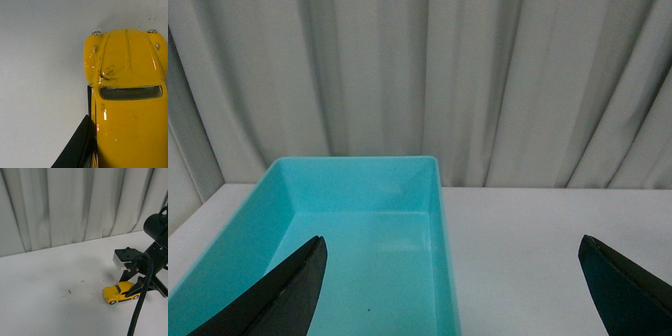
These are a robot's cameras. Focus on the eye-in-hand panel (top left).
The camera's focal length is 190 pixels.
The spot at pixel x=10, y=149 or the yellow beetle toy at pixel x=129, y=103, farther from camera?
spot at pixel x=10, y=149
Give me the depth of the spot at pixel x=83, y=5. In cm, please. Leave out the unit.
12.2
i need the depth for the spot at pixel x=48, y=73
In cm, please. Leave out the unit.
12.2
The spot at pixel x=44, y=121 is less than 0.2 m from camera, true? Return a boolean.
True
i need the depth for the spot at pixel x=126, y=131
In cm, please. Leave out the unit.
8.0
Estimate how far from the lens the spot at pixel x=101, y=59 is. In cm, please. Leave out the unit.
9.0
